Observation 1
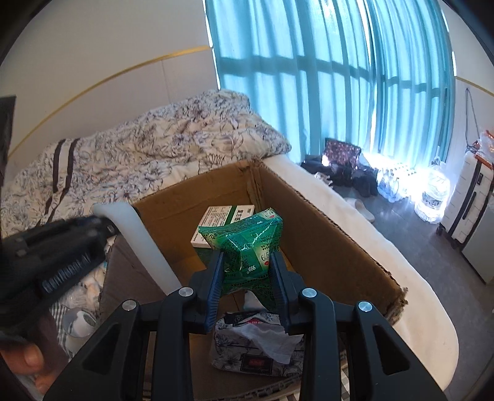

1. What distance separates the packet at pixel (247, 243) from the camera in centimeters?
11.9
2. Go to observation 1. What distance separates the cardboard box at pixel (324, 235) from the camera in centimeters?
17.0
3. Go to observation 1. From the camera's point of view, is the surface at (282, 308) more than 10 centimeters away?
nope
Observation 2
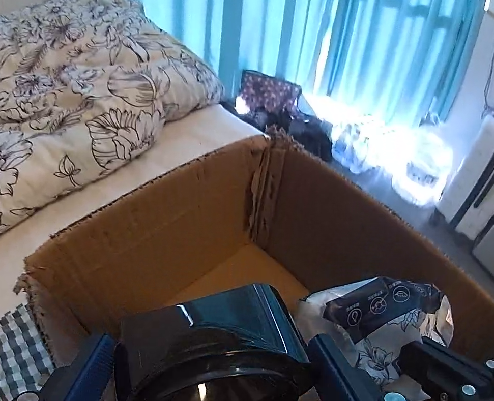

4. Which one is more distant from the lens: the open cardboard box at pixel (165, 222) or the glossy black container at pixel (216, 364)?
open cardboard box
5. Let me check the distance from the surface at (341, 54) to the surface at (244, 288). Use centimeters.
223.6
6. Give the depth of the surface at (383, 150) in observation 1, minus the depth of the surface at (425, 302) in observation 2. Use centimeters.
150.4
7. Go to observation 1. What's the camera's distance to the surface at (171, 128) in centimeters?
63.5
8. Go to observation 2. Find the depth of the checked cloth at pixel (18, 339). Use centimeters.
23.5
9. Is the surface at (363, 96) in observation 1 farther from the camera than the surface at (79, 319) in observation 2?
yep
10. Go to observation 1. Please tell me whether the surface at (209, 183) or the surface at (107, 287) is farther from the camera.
surface at (209, 183)
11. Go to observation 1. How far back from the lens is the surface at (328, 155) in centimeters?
167.4
